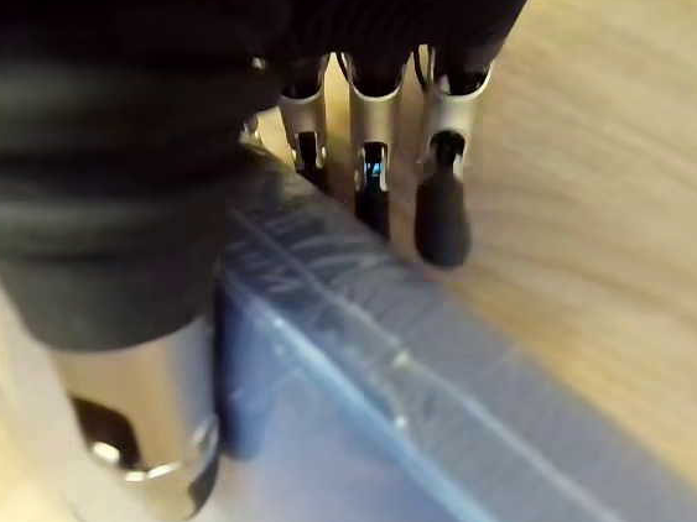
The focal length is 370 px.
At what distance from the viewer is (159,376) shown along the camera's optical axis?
6.4cm

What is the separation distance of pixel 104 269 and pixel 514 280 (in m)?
0.125

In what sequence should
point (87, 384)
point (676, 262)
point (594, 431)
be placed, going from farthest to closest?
point (676, 262)
point (594, 431)
point (87, 384)

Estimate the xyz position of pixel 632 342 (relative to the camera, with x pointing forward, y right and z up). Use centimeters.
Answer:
(12.2, 9.1, -2.6)

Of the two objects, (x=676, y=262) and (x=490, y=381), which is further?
(x=676, y=262)

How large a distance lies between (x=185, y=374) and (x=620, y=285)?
133mm

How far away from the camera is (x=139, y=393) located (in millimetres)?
64

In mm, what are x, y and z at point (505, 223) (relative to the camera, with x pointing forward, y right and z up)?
(138, 57, 14)

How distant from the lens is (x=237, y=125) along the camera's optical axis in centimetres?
5.4

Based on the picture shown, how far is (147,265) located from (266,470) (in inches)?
2.61

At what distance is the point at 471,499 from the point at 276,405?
0.043 metres

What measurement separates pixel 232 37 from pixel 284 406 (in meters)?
0.070

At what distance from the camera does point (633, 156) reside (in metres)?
0.129

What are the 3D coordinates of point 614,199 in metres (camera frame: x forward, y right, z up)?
(0.129, 0.089, 0.020)

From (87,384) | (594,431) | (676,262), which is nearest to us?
(87,384)

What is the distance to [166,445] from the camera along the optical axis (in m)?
0.072

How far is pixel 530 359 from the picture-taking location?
0.092 m

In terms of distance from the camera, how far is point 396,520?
0.073 meters

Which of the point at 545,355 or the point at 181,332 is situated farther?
the point at 545,355

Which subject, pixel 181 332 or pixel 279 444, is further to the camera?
pixel 279 444

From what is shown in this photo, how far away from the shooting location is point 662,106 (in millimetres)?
128

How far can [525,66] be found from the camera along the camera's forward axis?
144 millimetres

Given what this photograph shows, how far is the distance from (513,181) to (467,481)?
0.354 ft
